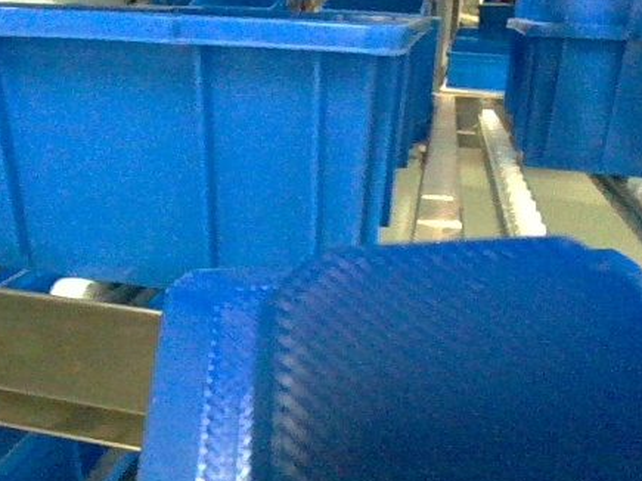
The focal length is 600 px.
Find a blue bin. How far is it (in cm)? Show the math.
Location: (198, 174)
Edges: (129, 282), (137, 12)
Span in the image = √((137 - 129)² + (282 - 12)²) = 270 px
Physical span ≈ 16.6 cm
Distance = focal length · physical span / span in the image = 600 · 16.6 / 270 = 36.9 cm
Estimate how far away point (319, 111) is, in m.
0.316
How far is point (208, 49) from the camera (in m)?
0.316
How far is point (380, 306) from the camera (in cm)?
7.1
